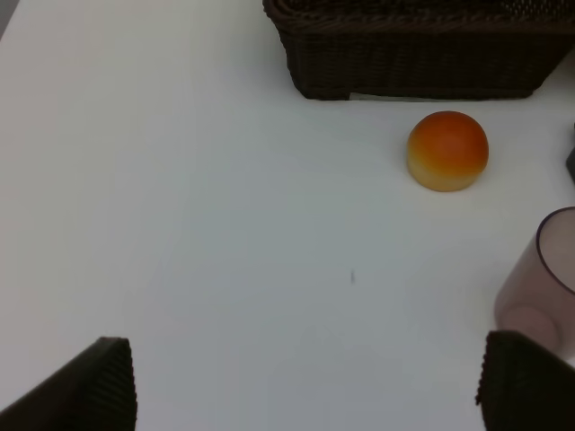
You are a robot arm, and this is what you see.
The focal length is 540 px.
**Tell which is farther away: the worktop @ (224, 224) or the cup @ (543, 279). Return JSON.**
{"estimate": "worktop"}

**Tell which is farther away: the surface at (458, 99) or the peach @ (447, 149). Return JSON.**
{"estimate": "surface at (458, 99)"}

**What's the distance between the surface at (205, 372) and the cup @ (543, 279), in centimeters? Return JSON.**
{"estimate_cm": 22.1}

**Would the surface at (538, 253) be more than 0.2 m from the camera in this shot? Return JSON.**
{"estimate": true}

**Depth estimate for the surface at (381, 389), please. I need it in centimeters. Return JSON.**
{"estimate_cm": 36.5}

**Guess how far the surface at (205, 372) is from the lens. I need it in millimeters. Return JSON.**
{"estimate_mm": 371}

